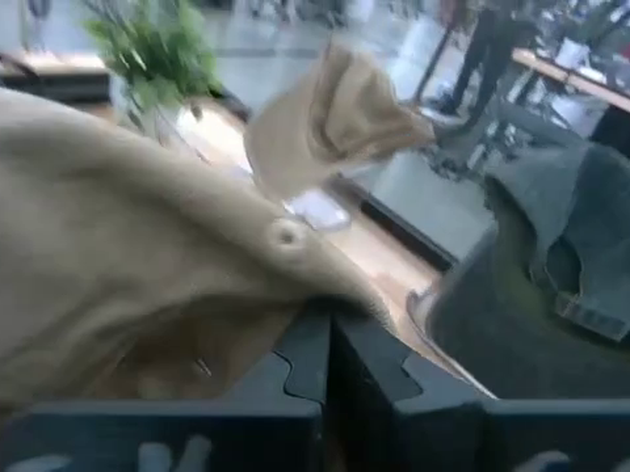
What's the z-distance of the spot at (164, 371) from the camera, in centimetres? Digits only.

11.5

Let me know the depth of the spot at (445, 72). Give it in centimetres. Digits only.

340.0

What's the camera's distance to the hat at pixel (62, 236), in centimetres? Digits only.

10.0

